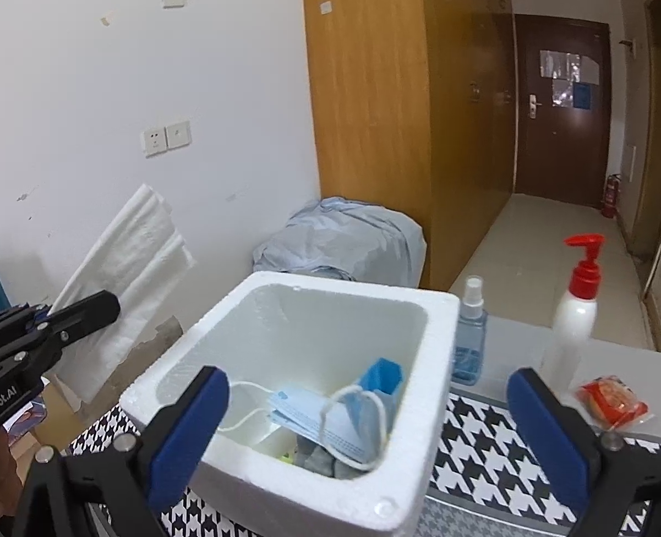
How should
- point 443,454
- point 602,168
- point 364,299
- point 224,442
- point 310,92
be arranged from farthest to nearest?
point 602,168, point 310,92, point 443,454, point 364,299, point 224,442

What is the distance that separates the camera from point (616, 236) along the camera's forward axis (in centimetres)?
214.1

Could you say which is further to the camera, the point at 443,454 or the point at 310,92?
the point at 310,92

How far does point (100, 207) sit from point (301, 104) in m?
0.982

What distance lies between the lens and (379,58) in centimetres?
117.2

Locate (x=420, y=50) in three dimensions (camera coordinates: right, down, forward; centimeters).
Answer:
(31.9, -83.8, 106.0)

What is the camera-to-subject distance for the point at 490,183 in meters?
2.261

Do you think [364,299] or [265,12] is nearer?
[364,299]

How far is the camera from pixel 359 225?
1387 millimetres

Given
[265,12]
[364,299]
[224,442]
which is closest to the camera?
[224,442]

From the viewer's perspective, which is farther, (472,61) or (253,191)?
(472,61)

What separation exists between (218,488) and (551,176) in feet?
12.589

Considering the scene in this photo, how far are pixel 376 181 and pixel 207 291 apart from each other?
33.80 inches

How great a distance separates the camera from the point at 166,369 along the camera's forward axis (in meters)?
0.196

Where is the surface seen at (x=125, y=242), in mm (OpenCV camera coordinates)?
(-111, -14, 157)

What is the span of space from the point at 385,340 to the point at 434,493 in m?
0.151

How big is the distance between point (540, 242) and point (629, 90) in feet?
6.242

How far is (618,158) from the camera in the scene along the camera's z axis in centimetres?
234.5

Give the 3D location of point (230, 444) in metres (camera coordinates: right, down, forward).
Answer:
(-0.050, 0.084, 0.142)

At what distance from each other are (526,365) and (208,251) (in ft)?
3.766

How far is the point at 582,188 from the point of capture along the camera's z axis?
275.8 cm

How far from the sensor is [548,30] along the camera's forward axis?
7.289 feet

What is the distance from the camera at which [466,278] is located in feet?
6.321
